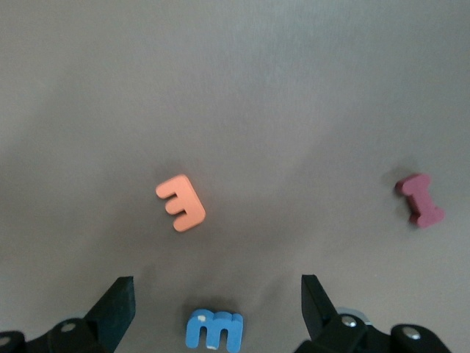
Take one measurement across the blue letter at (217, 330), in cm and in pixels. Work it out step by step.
Actual span ≈ 3.6 cm
Edge pixels: (187, 327), (241, 333)
Apparent span = √((241 - 187)² + (333 - 327)²) = 54 px
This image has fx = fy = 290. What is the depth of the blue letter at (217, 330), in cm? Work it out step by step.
Distance = focal length · actual span / apparent span = 290 · 3.6 / 54 = 19.3 cm
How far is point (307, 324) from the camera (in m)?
0.14
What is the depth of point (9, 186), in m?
0.18
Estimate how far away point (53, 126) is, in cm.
17.8
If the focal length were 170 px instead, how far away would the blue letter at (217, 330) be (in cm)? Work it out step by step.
Distance = focal length · actual span / apparent span = 170 · 3.6 / 54 = 11.3 cm
